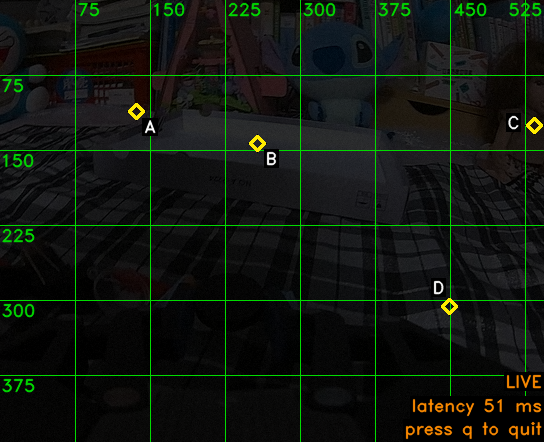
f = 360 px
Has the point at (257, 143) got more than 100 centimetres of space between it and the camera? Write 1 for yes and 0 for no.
0
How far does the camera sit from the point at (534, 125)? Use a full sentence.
In camera coordinates, the point at (534, 125) has a depth of 43.0 centimetres.
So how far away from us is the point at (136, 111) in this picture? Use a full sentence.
The point at (136, 111) appears at a camera distance of 60.6 centimetres.
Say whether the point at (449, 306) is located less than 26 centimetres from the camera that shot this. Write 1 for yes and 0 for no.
1
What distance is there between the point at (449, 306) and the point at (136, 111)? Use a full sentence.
The point at (136, 111) lies at a distance from the point at (449, 306) of about 59.7 centimetres.
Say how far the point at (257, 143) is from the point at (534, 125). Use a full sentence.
Measured in 3D, the distance from the point at (257, 143) to the point at (534, 125) is 42.6 centimetres.
